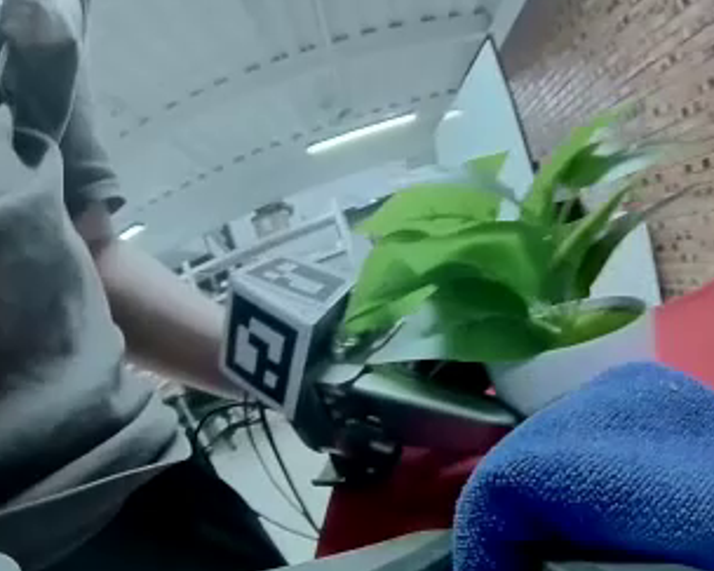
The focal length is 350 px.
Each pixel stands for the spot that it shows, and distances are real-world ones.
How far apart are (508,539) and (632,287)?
2086 millimetres

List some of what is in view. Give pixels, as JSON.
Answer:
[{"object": "cloth", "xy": [649, 471]}, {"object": "white flower pot", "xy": [567, 360]}]

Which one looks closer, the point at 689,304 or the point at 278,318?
the point at 278,318

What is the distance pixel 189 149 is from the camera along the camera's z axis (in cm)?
445.6

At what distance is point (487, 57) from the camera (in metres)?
1.490

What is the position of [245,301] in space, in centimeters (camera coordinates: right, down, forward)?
(-6.8, 0.9, 22.8)

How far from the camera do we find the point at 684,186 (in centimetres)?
127.2

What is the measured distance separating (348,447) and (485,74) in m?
1.845

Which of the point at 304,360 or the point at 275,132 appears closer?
the point at 304,360

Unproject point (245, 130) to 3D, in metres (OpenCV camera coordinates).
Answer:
(-1.411, -1.875, 4.514)

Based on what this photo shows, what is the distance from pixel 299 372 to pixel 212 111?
4241mm

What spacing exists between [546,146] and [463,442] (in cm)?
314.9

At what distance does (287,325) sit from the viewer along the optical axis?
0.701 feet

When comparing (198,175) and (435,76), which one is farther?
(198,175)

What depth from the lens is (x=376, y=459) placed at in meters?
0.230

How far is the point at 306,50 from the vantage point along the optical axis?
11.002ft

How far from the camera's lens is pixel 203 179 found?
17.414ft

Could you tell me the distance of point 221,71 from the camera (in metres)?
3.301
